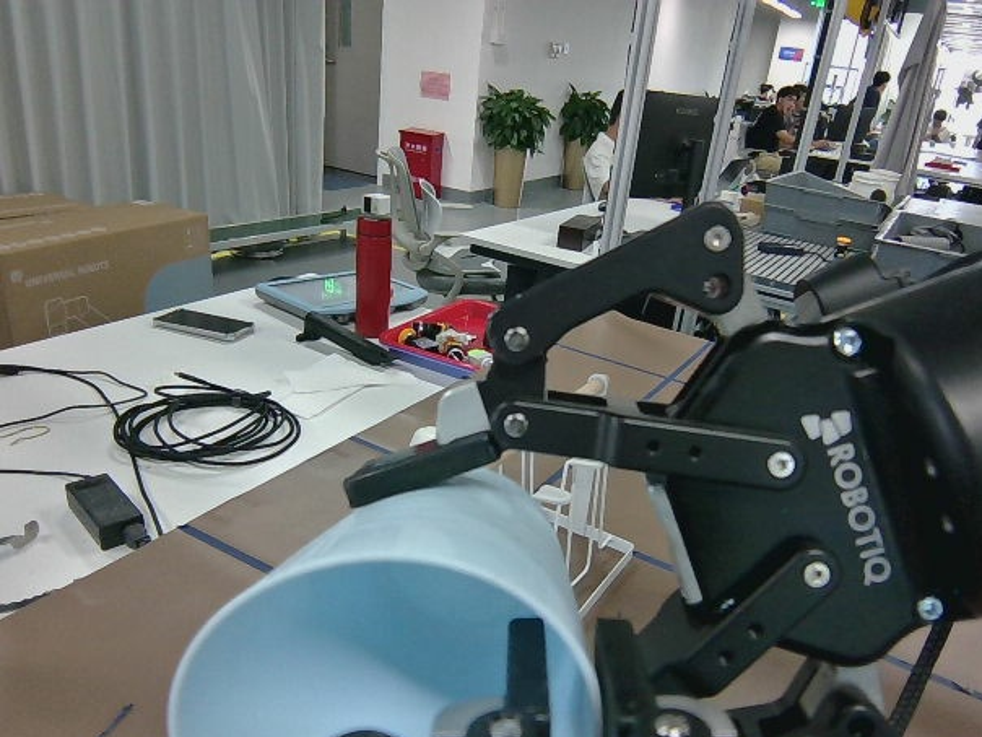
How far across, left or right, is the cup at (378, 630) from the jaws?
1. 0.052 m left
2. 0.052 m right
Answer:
1
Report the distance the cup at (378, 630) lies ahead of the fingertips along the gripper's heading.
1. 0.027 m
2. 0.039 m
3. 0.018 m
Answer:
2
